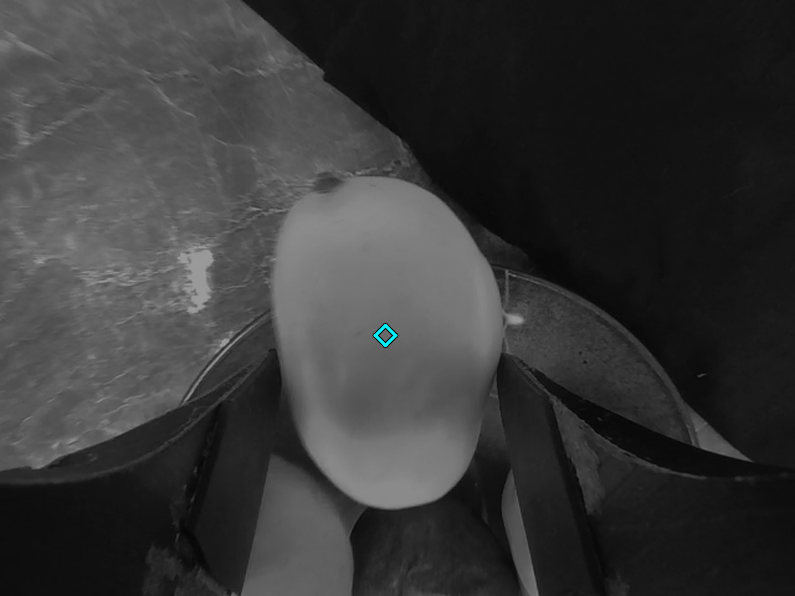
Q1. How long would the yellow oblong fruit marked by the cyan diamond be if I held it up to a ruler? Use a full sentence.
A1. In the real world, the longest dimension of the yellow oblong fruit marked by the cyan diamond is about 97mm.

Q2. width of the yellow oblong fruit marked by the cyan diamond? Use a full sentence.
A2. To grasp the yellow oblong fruit marked by the cyan diamond, the gripper must open about 62mm.

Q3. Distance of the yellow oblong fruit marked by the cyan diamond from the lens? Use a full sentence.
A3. From where the picture was taken, the yellow oblong fruit marked by the cyan diamond is about 125mm away.

